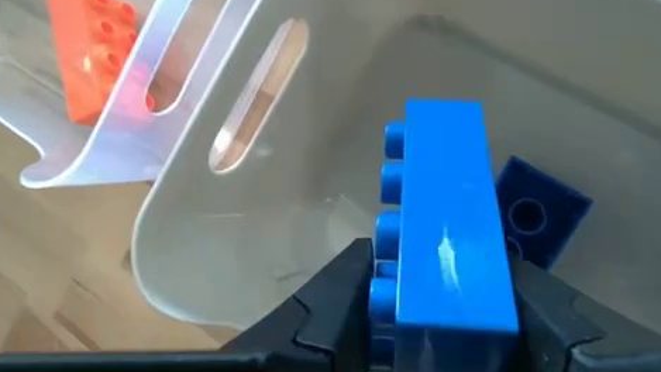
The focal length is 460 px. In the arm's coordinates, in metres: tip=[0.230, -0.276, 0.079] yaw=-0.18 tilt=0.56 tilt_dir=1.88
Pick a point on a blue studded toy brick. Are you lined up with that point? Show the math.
Blue studded toy brick: at (446, 226)
Spot straight below the gripper: (425, 255)
Offset right in the image ≈ 0.008 m
Offset up in the image ≈ 0.007 m
Image right, in the arm's axes = (cos(yaw), sin(yaw)) = (cos(-0.18), sin(-0.18)) = (0.984, -0.179)
Image up, in the arm's axes = (-sin(yaw), cos(yaw)) = (0.179, 0.984)
Move = offset right × image right + offset up × image up = 0.008 × (0.984, -0.179) + 0.007 × (0.179, 0.984) = (0.009, 0.005) m
New position = tip + move = (0.230, -0.276) + (0.009, 0.005) = (0.239, -0.271) m
Distance to move = √(0.009² + 0.005²) = 0.010 m
Lined up (within 0.02 m)? 0.010 < 0.02, so yes
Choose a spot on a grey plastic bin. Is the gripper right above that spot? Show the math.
Grey plastic bin: at (344, 117)
Spot straight below the gripper: (425, 255)
Offset right in the image ≈ -0.052 m
Offset up in the image ≈ 0.059 m
Image right, in the arm's axes = (cos(yaw), sin(yaw)) = (cos(-0.18), sin(-0.18)) = (0.984, -0.179)
Image up, in the arm's axes = (-sin(yaw), cos(yaw)) = (0.179, 0.984)
Move = offset right × image right + offset up × image up = -0.052 × (0.984, -0.179) + 0.059 × (0.179, 0.984) = (-0.041, 0.067) m
New position = tip + move = (0.230, -0.276) + (-0.041, 0.067) = (0.189, -0.209) m
Distance to move = √((-0.041)² + 0.067²) = 0.079 m
Lined up (within 0.02 m)? 0.079 ≥ 0.02, so no
